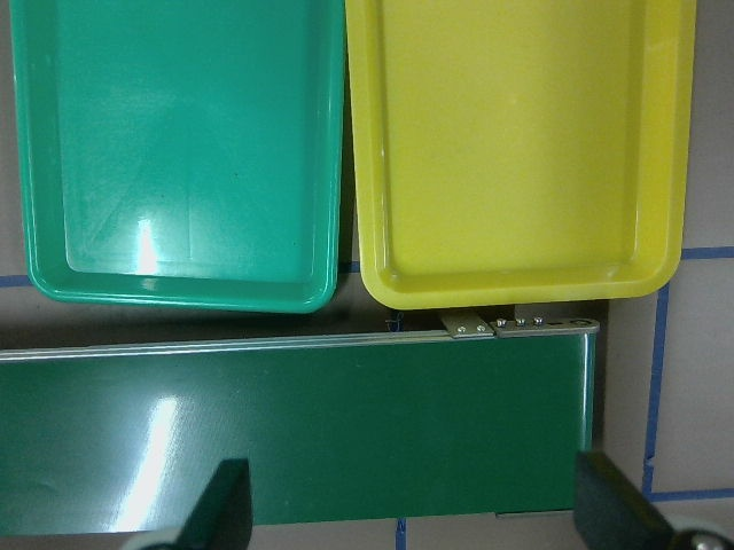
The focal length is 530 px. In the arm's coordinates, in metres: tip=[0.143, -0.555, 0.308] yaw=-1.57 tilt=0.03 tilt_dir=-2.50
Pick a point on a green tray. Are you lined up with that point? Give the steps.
Green tray: pixel (179, 123)
Going straight down, the gripper lands at: (379, 300)
Error right in the image ≈ -0.159 m
Error up in the image ≈ 0.147 m
Image right, in the arm's axes = (cos(yaw), sin(yaw)) = (cos(-1.57), sin(-1.57)) = (0.001, -1.000)
Image up, in the arm's axes = (-sin(yaw), cos(yaw)) = (1.000, 0.001)
Move = error right × image right + error up × image up = -0.159 × (0.001, -1.000) + 0.147 × (1.000, 0.001) = (0.147, 0.159) m
Target = tip + move = (0.143, -0.555) + (0.147, 0.159) = (0.290, -0.396) m
Distance to move = √(0.147² + 0.159²) = 0.217 m
Lined up (within 0.02 m)? 0.217 ≥ 0.02, so no
